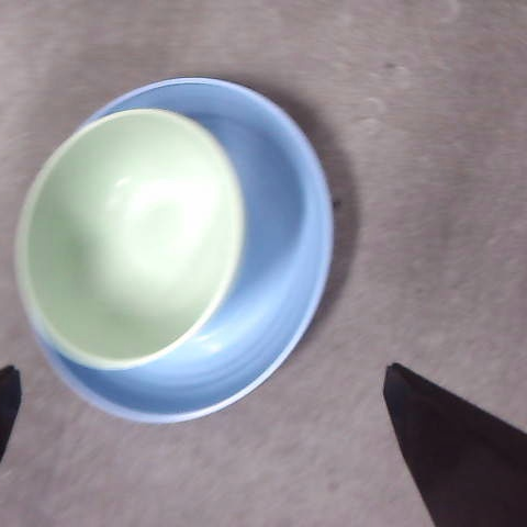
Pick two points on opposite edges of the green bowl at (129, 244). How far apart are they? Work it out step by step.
Physical span ≈ 13.8 cm
Edges: (129, 110), (129, 366)
Span in the image = 366 - 110 = 256 px
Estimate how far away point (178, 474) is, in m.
0.294
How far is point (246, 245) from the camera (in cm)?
29.6
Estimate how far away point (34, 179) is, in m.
0.368
